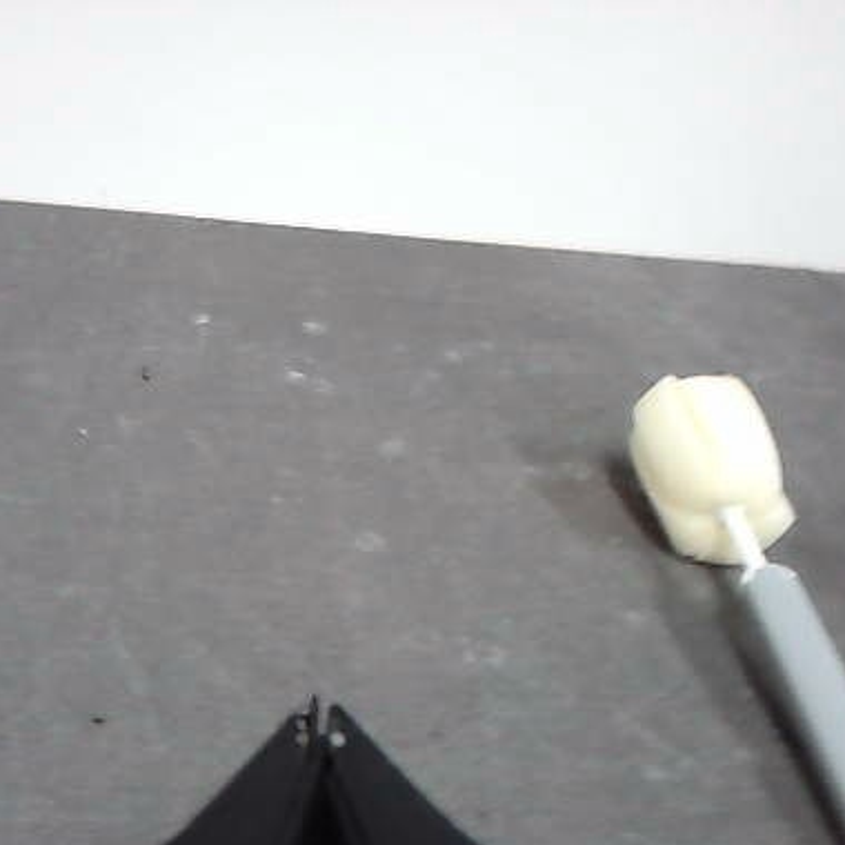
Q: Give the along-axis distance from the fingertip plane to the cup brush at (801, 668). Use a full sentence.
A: The approach-axis offset between the TCP and the cup brush at (801, 668) is 17.4cm.
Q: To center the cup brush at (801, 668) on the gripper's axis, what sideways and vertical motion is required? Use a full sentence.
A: In gripper coordinates, pointing the fingers straight at the cup brush at (801, 668) calls for a shift of 15.4cm to the right and 8.2cm down.
